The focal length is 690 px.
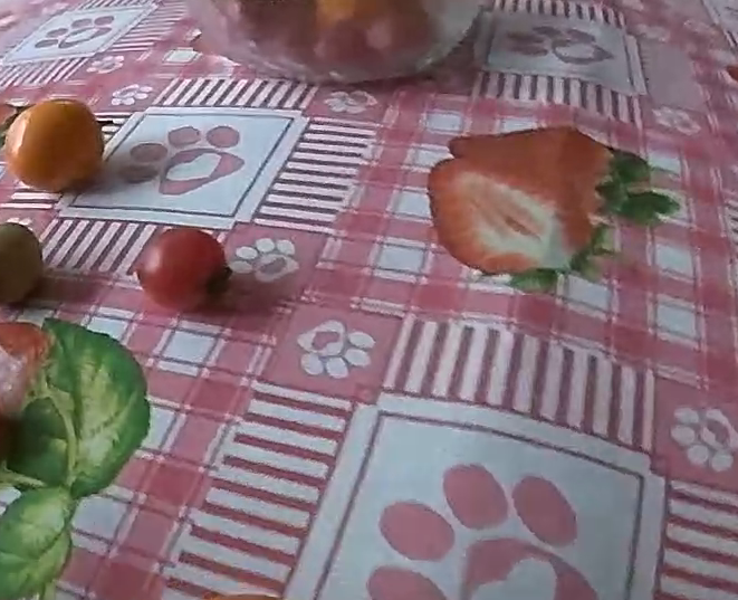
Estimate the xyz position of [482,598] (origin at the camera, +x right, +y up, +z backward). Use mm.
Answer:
(24, -57, -125)

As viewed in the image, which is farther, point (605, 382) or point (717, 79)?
point (717, 79)

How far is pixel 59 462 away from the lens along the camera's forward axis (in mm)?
150

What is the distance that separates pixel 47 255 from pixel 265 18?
0.374ft

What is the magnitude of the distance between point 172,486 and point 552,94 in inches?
8.01

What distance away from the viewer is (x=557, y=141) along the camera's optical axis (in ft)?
0.768

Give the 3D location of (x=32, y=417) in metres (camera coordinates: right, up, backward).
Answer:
(-0.086, -0.028, -0.160)

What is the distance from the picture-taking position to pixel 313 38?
241 millimetres

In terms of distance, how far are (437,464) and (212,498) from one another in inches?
1.98

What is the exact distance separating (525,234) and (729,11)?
10.91 inches

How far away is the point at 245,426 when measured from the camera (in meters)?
0.157

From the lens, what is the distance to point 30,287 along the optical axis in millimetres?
189

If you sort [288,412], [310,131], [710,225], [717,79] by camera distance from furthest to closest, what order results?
[717,79] > [310,131] > [710,225] > [288,412]

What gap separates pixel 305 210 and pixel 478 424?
0.091 metres

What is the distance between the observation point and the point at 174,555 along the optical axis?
0.438 ft

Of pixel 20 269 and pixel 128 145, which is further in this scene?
pixel 128 145

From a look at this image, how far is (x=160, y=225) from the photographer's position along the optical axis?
8.30 inches

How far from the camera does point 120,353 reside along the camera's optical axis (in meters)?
0.174

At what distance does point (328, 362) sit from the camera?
0.555 feet

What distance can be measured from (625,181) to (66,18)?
32.7 cm

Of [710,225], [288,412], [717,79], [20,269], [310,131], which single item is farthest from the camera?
[717,79]

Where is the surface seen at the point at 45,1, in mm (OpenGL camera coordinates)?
(-204, 216, -402)

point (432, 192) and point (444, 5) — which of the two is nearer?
point (432, 192)
